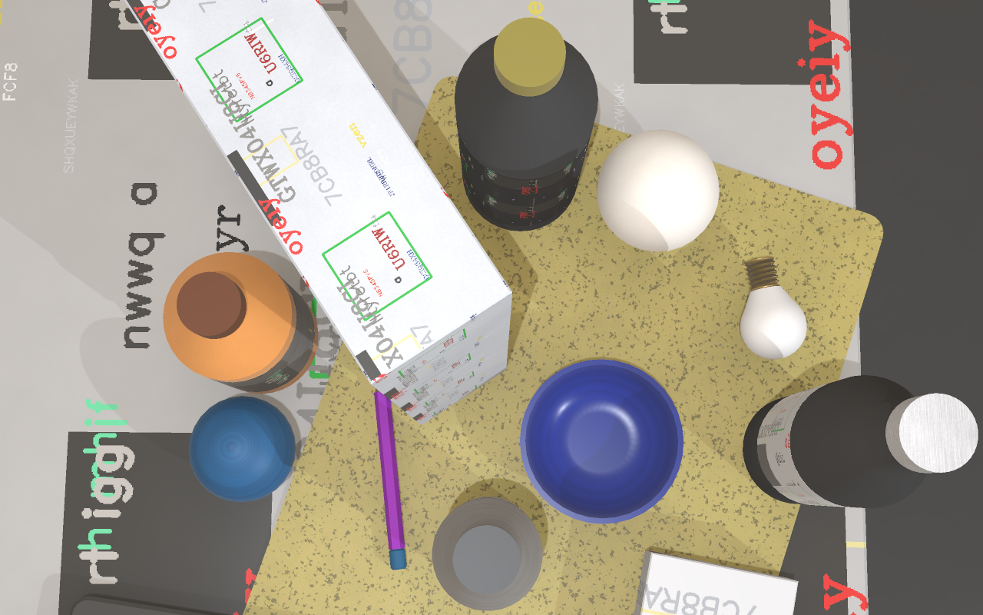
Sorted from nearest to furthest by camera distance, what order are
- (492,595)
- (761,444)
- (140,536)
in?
(492,595), (761,444), (140,536)

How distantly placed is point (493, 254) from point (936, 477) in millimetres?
961

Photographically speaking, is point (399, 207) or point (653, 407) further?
point (653, 407)

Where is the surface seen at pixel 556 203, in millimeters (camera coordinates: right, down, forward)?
(35, -56, 680)

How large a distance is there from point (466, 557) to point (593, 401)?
173 mm

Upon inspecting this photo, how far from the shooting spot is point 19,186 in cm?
73.4

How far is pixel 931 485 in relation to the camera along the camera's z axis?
1.496 m

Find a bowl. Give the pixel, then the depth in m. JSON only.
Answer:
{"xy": [601, 441], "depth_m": 0.707}

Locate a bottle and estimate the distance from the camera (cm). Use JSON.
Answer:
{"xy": [239, 324], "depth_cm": 59.7}

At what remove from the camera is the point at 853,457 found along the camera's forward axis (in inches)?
21.21

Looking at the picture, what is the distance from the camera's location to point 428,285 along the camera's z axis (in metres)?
0.429

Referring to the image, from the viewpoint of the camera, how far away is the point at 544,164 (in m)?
0.583

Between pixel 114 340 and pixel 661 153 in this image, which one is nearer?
pixel 661 153

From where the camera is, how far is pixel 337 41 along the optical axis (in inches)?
17.39

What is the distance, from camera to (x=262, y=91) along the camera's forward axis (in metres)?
0.439

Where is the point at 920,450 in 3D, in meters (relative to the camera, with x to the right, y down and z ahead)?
(0.162, 0.054, 0.480)

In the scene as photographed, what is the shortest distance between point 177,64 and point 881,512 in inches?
48.75

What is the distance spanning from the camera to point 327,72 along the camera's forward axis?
440mm

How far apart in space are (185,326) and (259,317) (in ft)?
0.126
